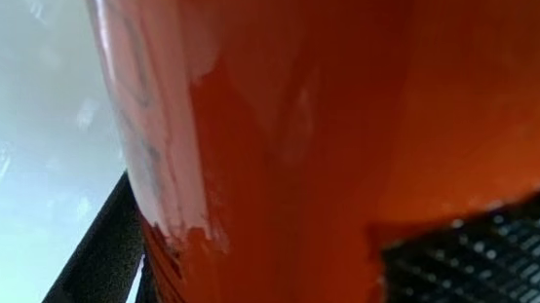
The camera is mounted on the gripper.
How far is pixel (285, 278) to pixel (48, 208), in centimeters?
Measured in 3D, the distance from pixel (285, 278) to pixel (48, 208) is 38.8 centimeters.
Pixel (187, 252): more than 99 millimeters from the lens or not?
No
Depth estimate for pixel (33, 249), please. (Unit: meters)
Pixel (33, 249) sits 0.421 meters from the camera.
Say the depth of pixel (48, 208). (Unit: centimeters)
Pixel (48, 208) has a depth from the camera of 41.5 centimeters.
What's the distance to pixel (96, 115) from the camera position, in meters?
Relative to the camera, pixel (96, 115) sits at a depth of 0.406 meters.
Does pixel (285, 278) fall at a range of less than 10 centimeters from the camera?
Yes
